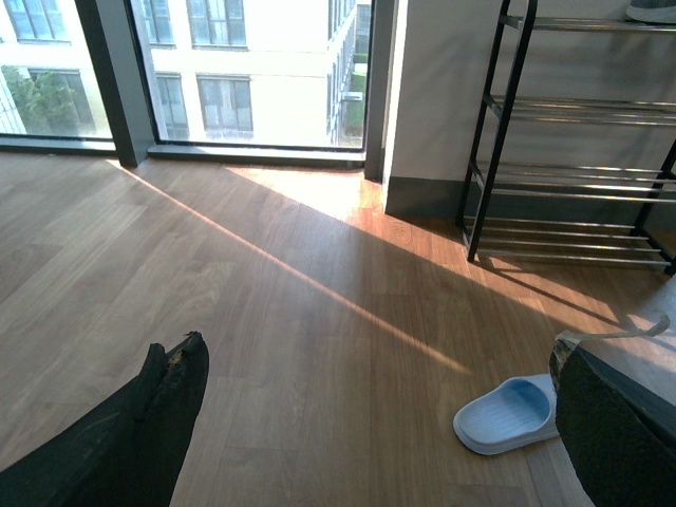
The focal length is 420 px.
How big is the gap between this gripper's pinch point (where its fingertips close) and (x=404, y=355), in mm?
672

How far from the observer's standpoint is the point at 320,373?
2.341 ft

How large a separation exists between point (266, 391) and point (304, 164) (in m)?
0.98

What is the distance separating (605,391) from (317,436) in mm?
597

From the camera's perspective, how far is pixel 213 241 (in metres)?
1.05

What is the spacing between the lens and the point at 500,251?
1.05 m

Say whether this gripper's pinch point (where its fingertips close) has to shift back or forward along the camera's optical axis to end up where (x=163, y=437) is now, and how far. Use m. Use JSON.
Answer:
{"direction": "back", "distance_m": 0.023}

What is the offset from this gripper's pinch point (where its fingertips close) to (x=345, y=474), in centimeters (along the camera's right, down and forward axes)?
(0.2, 27.4, 47.5)

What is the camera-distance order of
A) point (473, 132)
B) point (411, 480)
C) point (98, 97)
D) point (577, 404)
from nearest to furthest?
1. point (577, 404)
2. point (411, 480)
3. point (473, 132)
4. point (98, 97)

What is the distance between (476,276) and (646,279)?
40.0 centimetres

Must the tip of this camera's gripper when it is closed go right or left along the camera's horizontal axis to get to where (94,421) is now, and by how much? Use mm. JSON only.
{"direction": "left", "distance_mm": 49}

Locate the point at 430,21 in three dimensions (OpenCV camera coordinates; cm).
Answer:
(20.7, -53.2, 93.5)

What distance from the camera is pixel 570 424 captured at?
90 mm

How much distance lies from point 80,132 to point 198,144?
0.46m

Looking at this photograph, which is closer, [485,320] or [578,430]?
[578,430]

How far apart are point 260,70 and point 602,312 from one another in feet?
4.06

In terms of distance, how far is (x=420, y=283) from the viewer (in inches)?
36.31

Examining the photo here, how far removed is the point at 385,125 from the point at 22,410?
115.1cm

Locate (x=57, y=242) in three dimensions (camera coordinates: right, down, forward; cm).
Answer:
(-68.9, -4.2, 102.8)

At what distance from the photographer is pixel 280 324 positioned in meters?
0.80

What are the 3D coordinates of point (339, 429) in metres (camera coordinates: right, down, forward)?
(0.003, 0.255, 0.633)

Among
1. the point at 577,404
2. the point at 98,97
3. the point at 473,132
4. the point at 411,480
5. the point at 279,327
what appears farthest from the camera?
the point at 98,97

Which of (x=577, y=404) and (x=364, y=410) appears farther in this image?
(x=364, y=410)

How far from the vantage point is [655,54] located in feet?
3.02

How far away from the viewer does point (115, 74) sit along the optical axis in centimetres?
132.8

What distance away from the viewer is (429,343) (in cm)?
76.9

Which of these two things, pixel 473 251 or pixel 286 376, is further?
pixel 473 251
